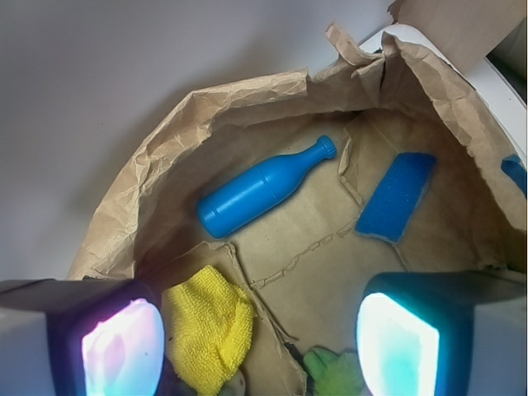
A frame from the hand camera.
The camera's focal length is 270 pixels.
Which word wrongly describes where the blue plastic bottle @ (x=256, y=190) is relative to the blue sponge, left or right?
right
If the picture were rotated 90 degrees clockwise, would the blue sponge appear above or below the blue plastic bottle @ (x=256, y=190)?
below
